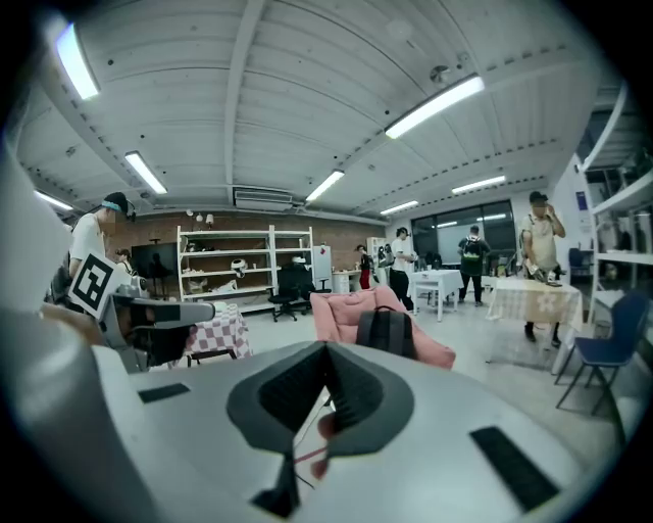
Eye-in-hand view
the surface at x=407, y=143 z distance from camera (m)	1.96
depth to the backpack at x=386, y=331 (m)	0.75
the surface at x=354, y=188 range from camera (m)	3.66
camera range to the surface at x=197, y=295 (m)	2.53
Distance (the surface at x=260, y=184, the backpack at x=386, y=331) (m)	3.61
